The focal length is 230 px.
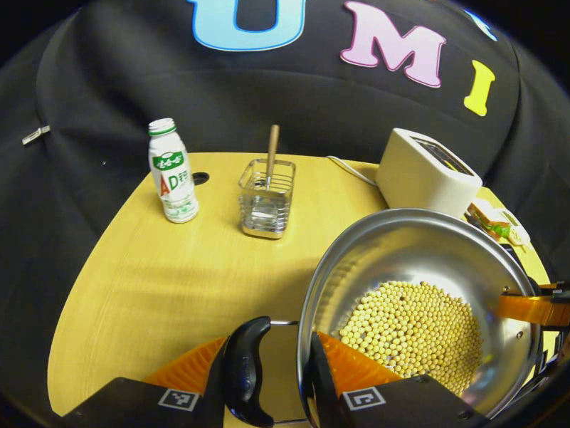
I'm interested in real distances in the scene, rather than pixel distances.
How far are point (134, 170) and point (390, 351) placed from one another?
80.1cm

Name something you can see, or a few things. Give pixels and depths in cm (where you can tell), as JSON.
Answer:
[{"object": "wire utensil holder", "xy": [268, 199]}, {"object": "drink bottle", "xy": [171, 172], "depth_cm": 30.2}, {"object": "pot", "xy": [420, 258], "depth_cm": 21.8}]

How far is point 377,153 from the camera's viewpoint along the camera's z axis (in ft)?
2.30

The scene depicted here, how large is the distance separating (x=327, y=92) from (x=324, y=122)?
0.341 ft

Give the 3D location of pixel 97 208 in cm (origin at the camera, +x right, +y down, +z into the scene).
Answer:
(-62.2, -3.9, 57.0)

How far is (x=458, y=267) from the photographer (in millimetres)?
210

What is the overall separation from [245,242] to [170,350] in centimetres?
21.2

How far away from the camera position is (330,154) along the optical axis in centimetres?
70.2

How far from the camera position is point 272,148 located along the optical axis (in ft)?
1.19

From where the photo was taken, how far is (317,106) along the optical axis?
0.58 metres

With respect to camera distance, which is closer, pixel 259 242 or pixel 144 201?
pixel 259 242

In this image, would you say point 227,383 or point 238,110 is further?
point 238,110

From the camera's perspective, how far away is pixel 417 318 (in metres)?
0.18

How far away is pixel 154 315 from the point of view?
0.22m

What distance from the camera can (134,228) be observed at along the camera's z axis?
13.30 inches

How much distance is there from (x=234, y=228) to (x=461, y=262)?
0.34 metres

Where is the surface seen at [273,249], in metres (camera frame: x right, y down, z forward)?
(-0.017, 0.062, 0.346)

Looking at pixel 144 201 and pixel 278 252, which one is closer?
pixel 278 252
